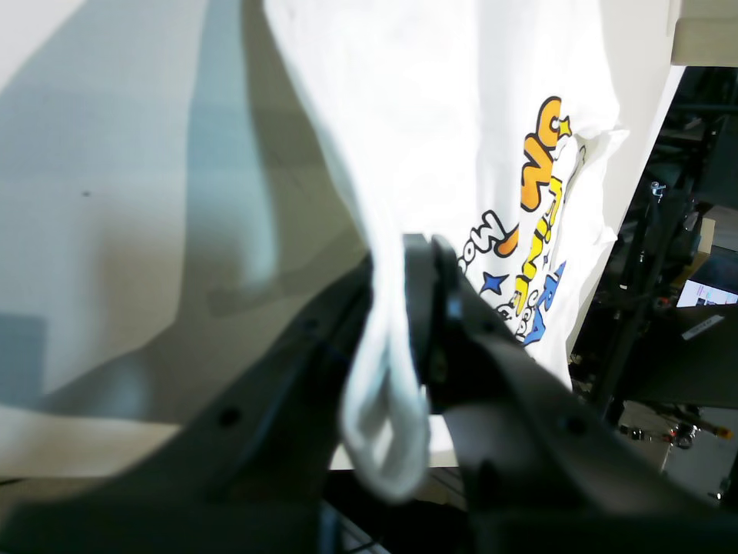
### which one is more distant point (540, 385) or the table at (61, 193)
the table at (61, 193)

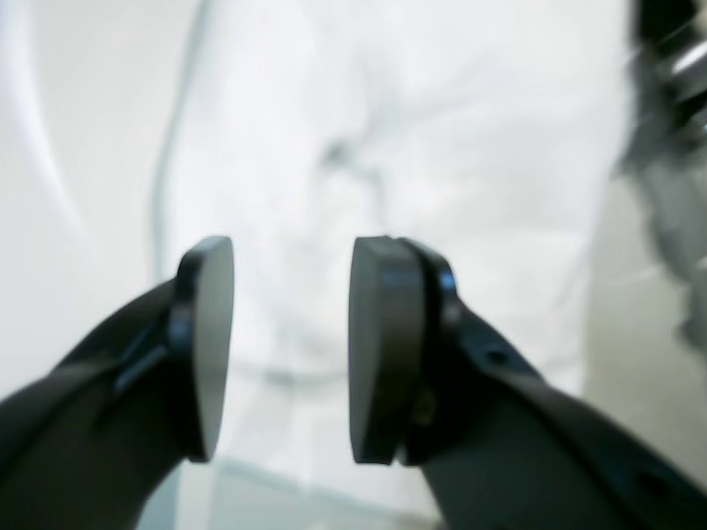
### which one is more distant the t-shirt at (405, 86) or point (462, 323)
the t-shirt at (405, 86)

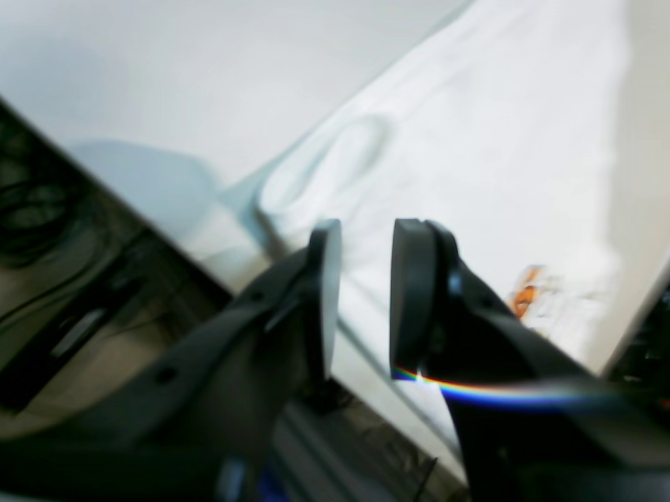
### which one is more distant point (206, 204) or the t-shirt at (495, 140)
the t-shirt at (495, 140)

